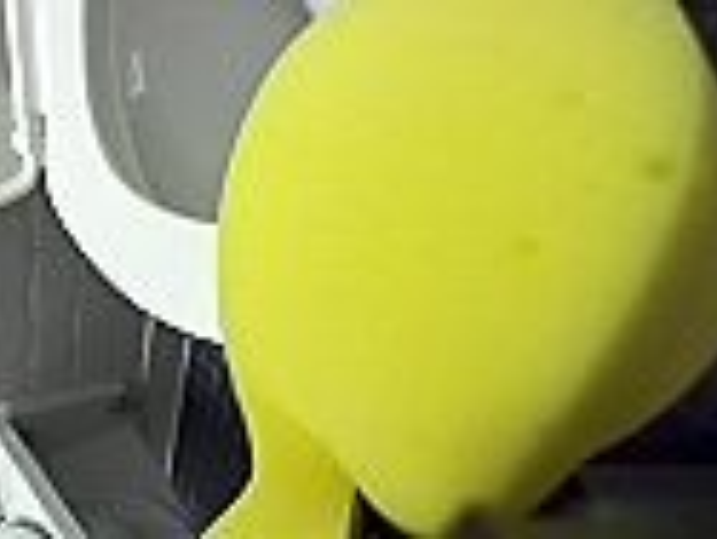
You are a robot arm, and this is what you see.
Where along the depth axis is the surface at (180,438), counting from the camera?
A) 23.7 inches
B) 34.4 inches
C) 16.4 inches
D) 49.8 inches
=> D)
So is the surface at (14,260) further from the camera than 60 inches, would you say?
A) Yes
B) No
=> B)
how far is it the surface at (685,444) to the surface at (14,260)
A) 4.0 inches
B) 8.5 inches
C) 18.0 inches
D) 38.2 inches
=> D)
Let me know the depth of the surface at (685,444).
A) 21.5 inches
B) 13.6 inches
=> A)
Distance, the surface at (25,260) to the surface at (111,306)?
A) 8.0 inches
B) 14.2 inches
=> A)
distance from camera to the surface at (123,427)?
A) 85.5 inches
B) 60.7 inches
C) 30.6 inches
D) 43.1 inches
=> D)
What's the camera's distance to the surface at (111,306)?
A) 38.6 inches
B) 312.9 inches
C) 155.8 inches
D) 77.6 inches
=> A)
